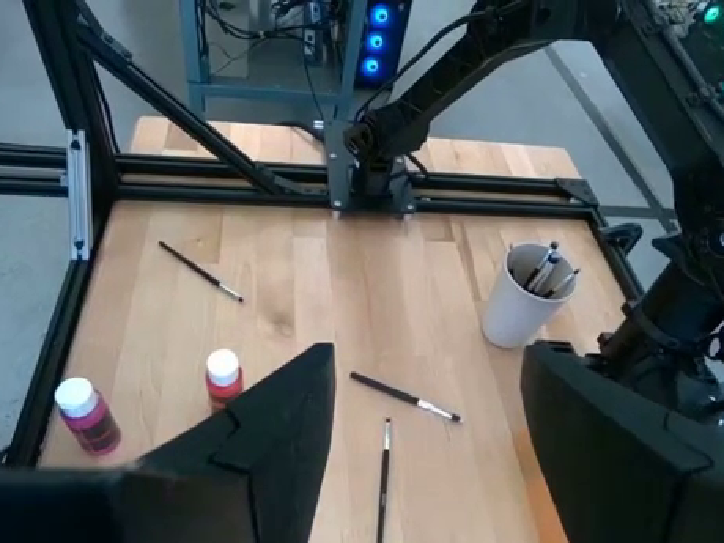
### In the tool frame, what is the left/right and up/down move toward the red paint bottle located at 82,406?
25.9 centimeters to the left, 18.8 centimeters down

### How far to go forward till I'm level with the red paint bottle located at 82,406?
25.5 centimeters

